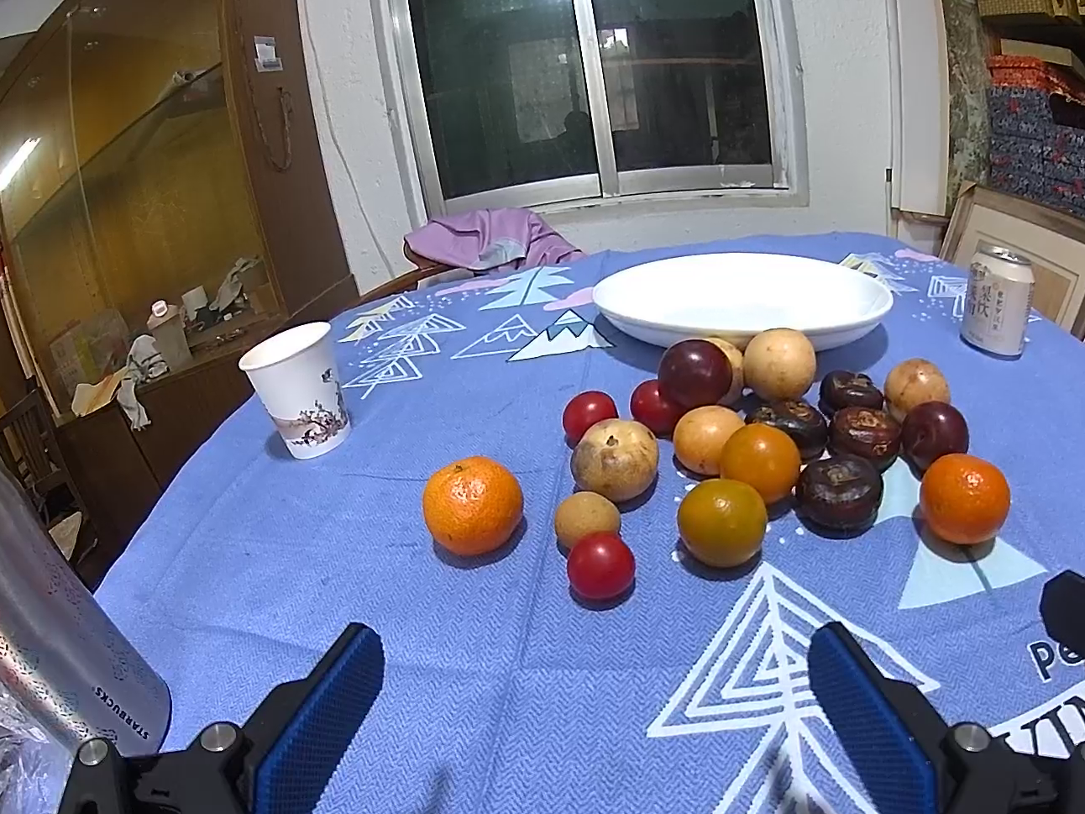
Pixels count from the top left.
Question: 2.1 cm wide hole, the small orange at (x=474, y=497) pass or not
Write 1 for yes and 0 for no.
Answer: 0

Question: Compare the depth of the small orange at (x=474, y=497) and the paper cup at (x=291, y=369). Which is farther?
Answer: It would be the paper cup.

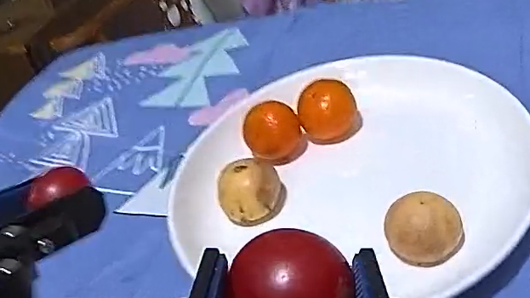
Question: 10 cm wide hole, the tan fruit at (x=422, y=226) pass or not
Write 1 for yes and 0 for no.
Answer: 1

